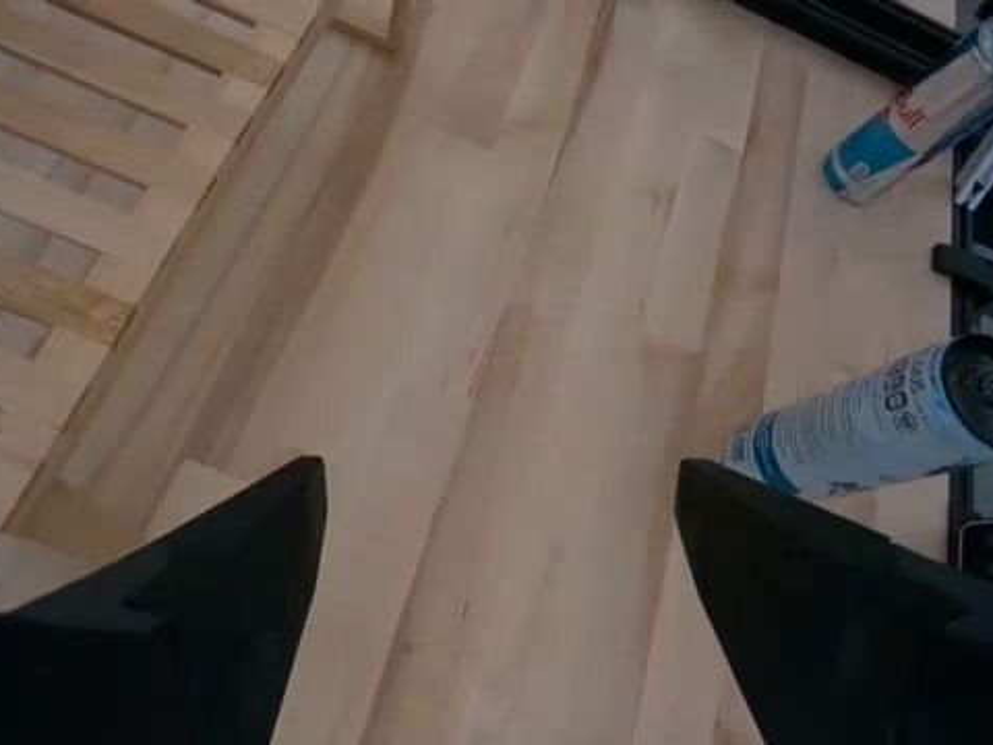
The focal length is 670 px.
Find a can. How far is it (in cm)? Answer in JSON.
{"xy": [948, 410], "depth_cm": 28.2}
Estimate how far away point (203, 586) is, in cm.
6.3
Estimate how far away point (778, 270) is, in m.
0.497
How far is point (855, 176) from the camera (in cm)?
52.0
